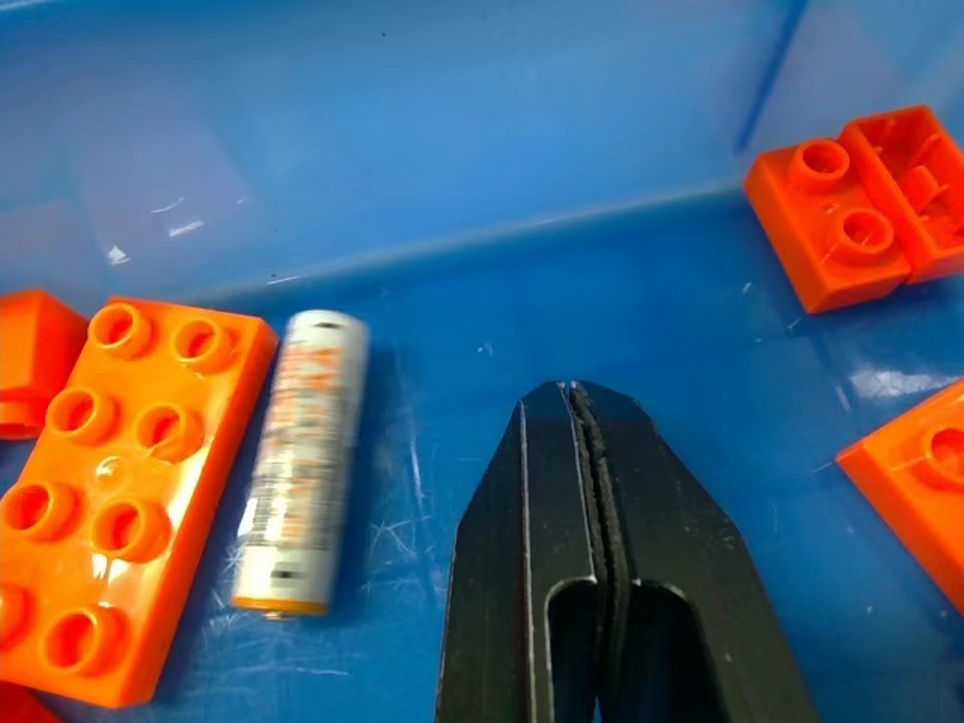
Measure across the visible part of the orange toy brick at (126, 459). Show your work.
True size ≈ 6.3 cm
Endpoints: (44, 690), (181, 306)
Size in the image = sqrt((181 - 44)^2 + (690 - 306)^2) = 408 px
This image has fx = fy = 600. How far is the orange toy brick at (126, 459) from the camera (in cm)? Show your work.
Depth = focal length * true size / size in the image = 600 * 6.3 / 408 = 9.3 cm
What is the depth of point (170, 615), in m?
0.093
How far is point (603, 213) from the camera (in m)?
0.121
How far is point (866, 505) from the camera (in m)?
0.098
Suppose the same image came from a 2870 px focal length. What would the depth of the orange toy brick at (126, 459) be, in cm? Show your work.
Depth = focal length * true size / size in the image = 2870 * 6.3 / 408 = 44.3 cm
